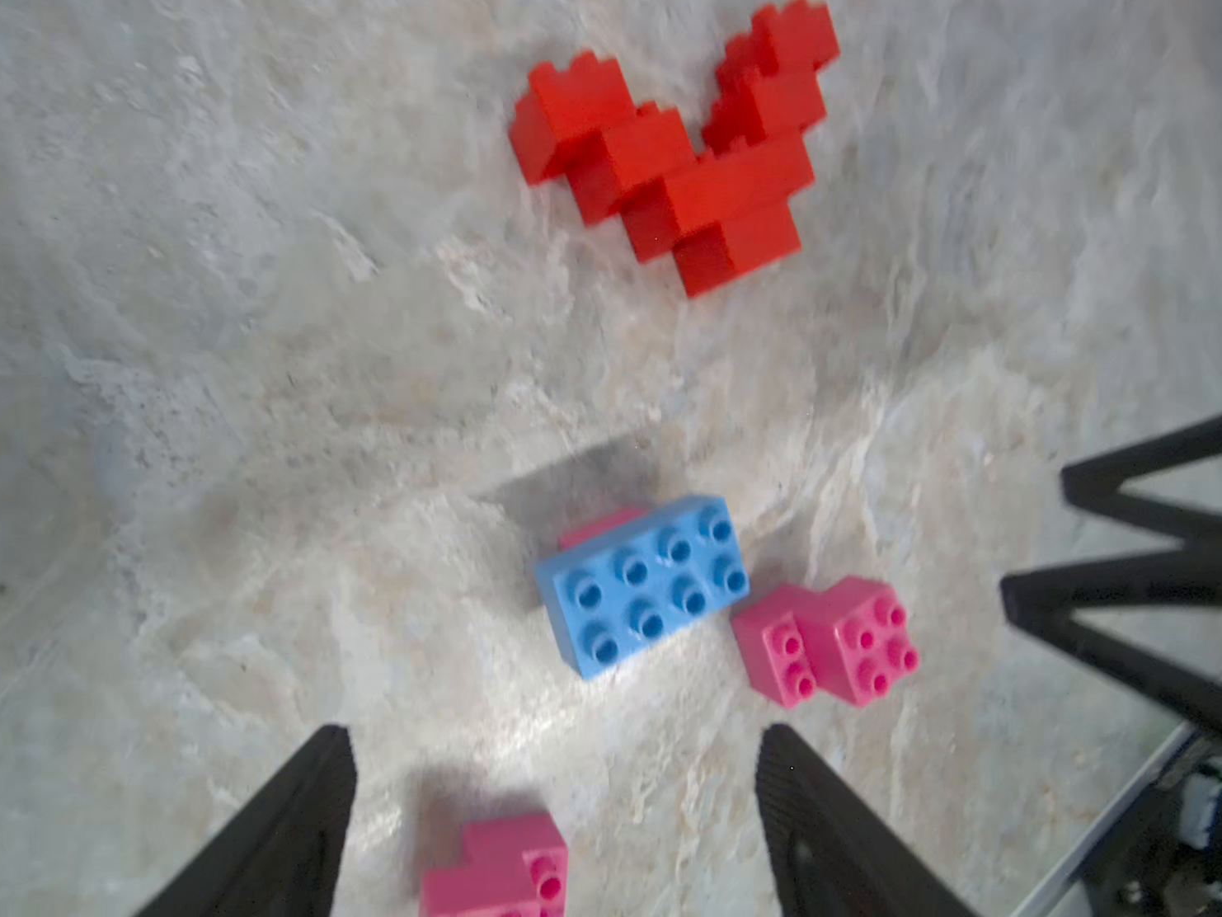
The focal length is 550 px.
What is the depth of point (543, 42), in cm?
20.6
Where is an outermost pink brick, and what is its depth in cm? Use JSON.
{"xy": [829, 640], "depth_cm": 20.0}
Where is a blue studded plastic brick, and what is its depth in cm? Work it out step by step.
Position in the image: (660, 571)
Endpoints: (553, 626), (736, 543)
Apparent size = sqrt((736 - 553)**2 + (626 - 543)**2) = 201 px
Physical size ~ 6.5 cm
Depth = focal length * physical size / apparent size = 550 * 6.5 / 201 = 17.8 cm
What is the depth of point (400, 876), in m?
0.181
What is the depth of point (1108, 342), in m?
0.318
